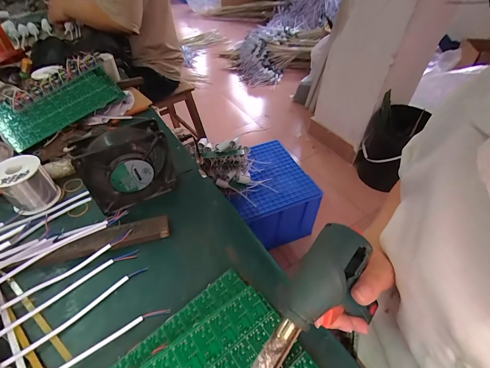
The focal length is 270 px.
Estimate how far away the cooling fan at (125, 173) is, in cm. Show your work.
Endpoints: (83, 184), (169, 148)
Real size ≈ 13.8 cm
Size in pixels = √((169 - 83)² + (184 - 148)²) = 93 px
Distance from the camera = focal length · real size / size in pixels = 270 · 13.8 / 93 = 40.1 cm
